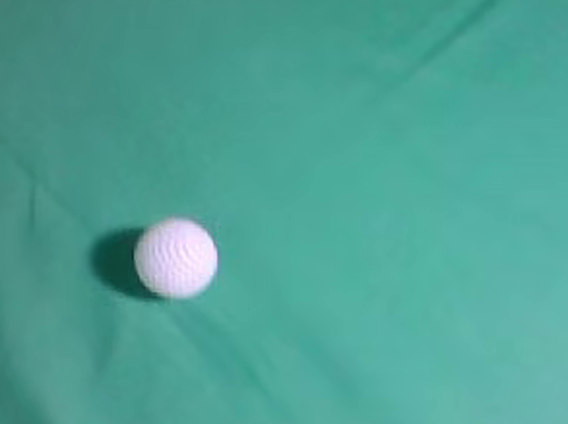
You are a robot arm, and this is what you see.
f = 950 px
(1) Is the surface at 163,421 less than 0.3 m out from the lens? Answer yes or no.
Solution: No
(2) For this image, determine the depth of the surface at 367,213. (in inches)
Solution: Approx. 20.6 in
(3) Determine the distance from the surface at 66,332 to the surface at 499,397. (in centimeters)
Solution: Approx. 22.6 cm
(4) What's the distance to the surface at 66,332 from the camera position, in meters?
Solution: Approx. 0.505 m
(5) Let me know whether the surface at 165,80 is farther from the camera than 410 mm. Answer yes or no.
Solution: Yes
